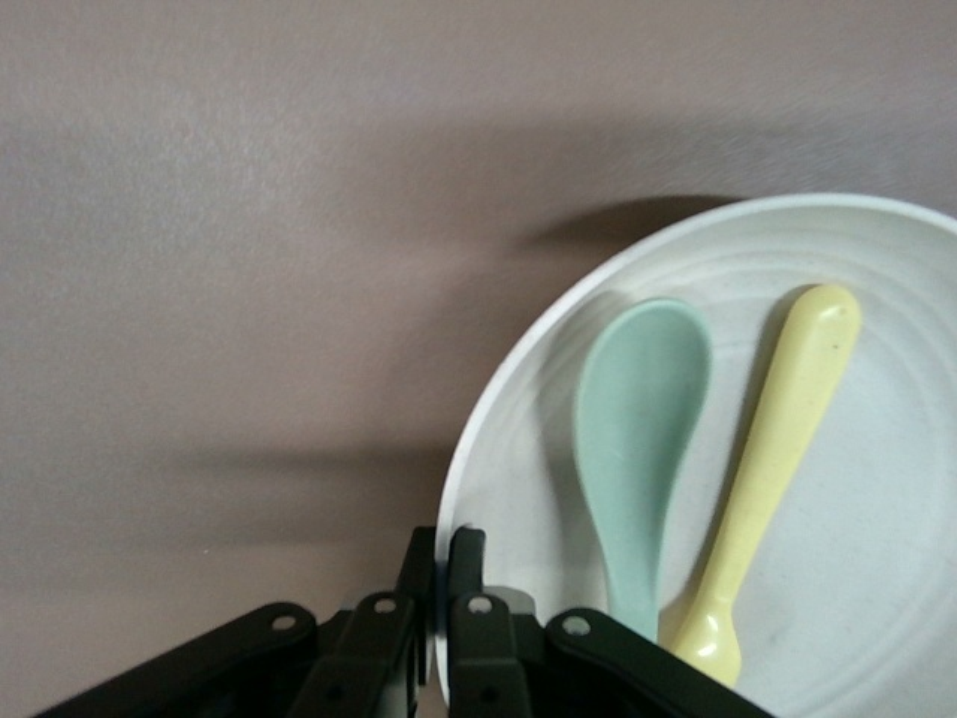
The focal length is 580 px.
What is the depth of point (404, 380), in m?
0.17
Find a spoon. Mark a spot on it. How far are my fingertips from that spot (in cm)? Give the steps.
Where the fingertips would meet: pixel (446, 584), depth: about 16.4 cm
Spoon: pixel (646, 370), depth: about 16.9 cm
Ahead = object depth - fingertip depth = 16.9 - 16.4 = 0.5 cm
Right of the fingertips: about 5.8 cm
Down from the fingertips: about -6.1 cm
Straight-line distance = sqrt(ahead^2 + right^2 + down^2) = sqrt(0.5^2 + 5.8^2 + (-6.1)^2) = 8.4 cm
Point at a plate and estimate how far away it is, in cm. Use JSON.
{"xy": [845, 614], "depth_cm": 20.4}
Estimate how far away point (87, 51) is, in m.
0.14
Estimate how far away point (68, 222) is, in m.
0.15
